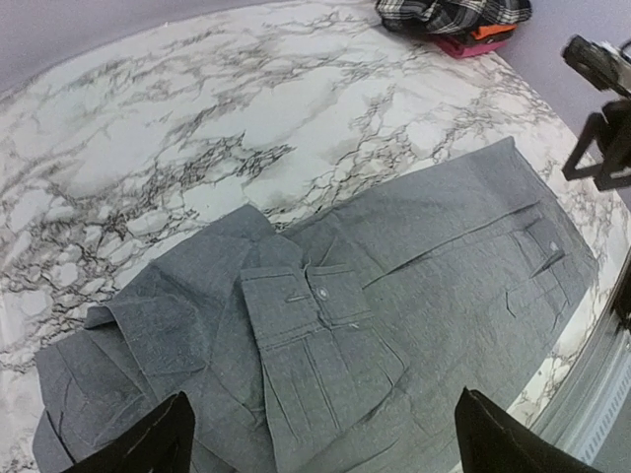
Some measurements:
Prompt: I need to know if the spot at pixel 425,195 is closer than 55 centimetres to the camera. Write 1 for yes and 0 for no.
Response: 1

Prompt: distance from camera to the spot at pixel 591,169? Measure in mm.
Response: I'd estimate 252 millimetres.

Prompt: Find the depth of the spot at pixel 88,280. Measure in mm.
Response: Looks like 239 millimetres.

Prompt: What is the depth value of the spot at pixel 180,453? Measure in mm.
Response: Roughly 81 millimetres from the viewpoint.

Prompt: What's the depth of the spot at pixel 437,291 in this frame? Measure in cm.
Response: Maybe 28.9 centimetres.

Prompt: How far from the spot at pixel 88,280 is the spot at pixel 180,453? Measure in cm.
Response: Around 22.6 centimetres.

